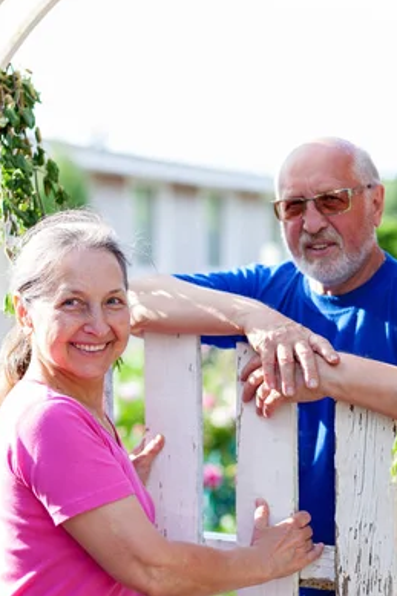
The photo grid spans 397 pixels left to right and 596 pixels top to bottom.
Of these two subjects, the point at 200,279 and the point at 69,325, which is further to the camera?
the point at 200,279

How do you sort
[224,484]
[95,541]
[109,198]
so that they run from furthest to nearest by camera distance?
[109,198] → [224,484] → [95,541]

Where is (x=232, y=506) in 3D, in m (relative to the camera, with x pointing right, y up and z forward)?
(0.20, -1.23, 5.93)

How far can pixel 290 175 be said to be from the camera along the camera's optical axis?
2438 millimetres

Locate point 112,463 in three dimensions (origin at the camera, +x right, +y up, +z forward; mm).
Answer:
(-153, -295, 1786)

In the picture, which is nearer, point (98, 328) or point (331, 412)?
point (98, 328)

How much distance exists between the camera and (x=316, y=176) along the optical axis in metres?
2.41

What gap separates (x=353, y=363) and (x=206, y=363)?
26.6ft

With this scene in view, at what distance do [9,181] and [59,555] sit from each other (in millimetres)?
1008

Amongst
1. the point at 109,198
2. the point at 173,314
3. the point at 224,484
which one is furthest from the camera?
the point at 109,198

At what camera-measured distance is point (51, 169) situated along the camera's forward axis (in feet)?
8.34

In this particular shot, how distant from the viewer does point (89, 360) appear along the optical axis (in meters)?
1.94

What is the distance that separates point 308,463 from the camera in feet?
7.78

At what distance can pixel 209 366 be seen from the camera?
950cm

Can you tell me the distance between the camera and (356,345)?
7.65ft

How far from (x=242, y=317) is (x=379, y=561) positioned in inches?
23.2

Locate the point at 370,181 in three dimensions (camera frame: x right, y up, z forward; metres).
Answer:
(0.42, 0.28, 2.47)

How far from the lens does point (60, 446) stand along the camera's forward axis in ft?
5.79

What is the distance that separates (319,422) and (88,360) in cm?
67

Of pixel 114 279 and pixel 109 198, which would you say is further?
pixel 109 198

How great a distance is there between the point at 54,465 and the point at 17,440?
0.10 meters

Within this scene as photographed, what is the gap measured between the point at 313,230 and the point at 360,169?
0.20 metres

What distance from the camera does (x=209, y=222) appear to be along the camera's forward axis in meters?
20.2
